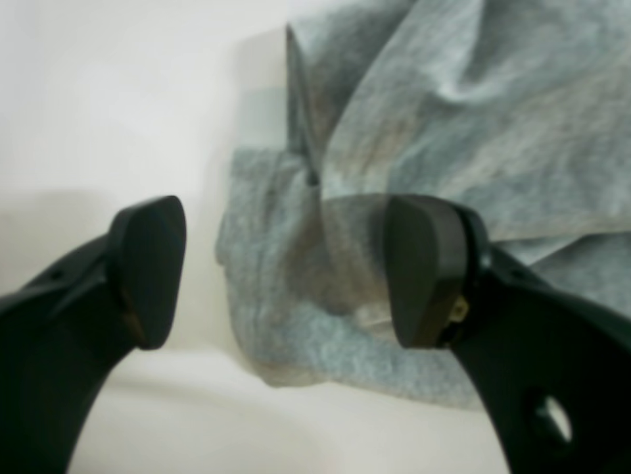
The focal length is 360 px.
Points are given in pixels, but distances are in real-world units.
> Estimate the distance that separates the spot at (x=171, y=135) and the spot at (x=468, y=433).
0.202 meters
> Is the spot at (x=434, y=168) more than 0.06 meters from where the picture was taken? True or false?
true
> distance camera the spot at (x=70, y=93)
0.171 meters
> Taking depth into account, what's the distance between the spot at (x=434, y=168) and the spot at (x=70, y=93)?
0.178 meters
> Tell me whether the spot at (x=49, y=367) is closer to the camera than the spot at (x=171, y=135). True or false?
true
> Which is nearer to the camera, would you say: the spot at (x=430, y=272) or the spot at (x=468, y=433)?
the spot at (x=430, y=272)
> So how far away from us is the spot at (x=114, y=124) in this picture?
0.170 meters
